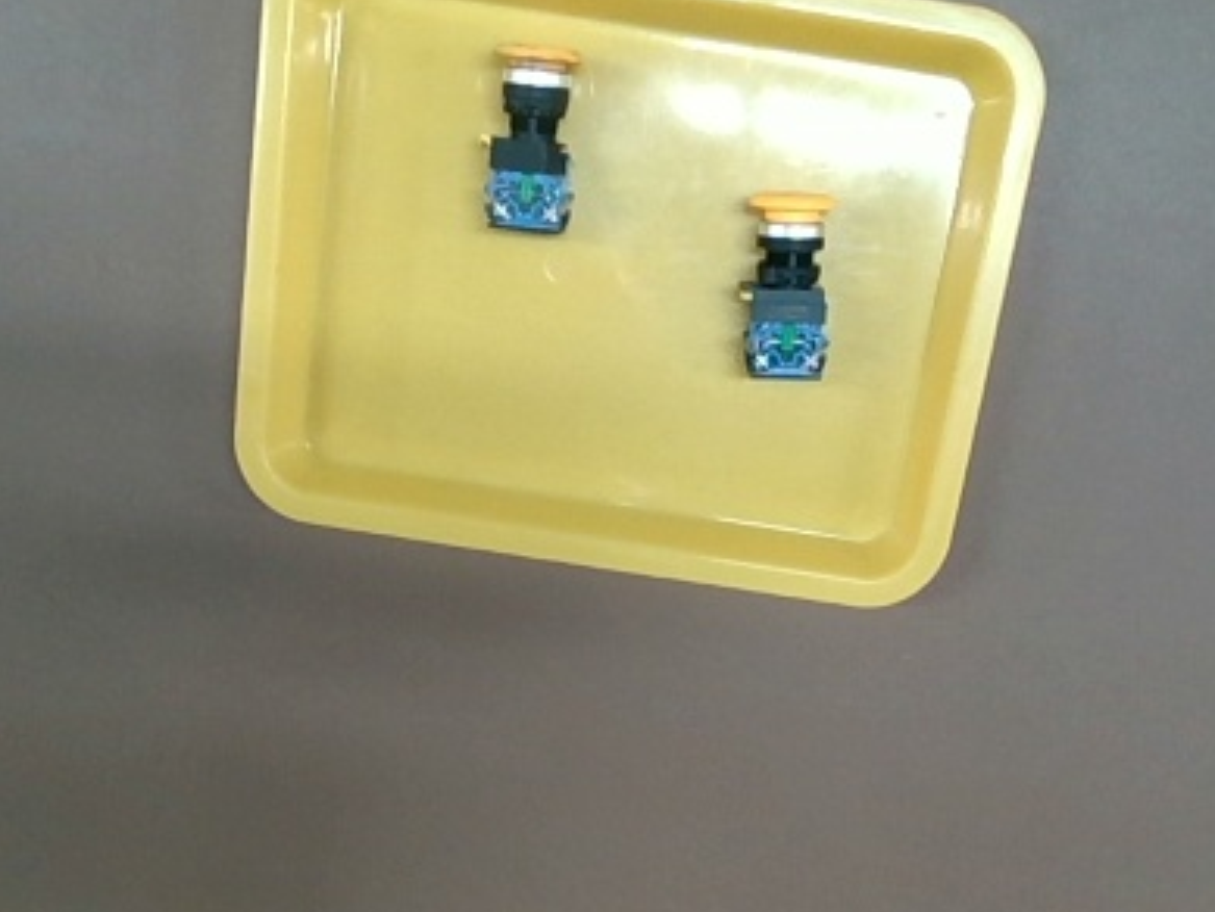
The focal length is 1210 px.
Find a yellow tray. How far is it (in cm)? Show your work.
Position in the image: (454, 379)
Endpoints: (251, 205), (999, 318)
Apparent size = √((999 − 251)² + (318 − 205)²) = 756 px
Physical size ≈ 33.2 cm
Distance = focal length × physical size ÷ apparent size = 1210 × 33.2 ÷ 756 = 53.1 cm
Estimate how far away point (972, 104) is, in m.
0.530
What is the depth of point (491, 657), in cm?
60.4
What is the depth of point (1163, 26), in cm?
51.9
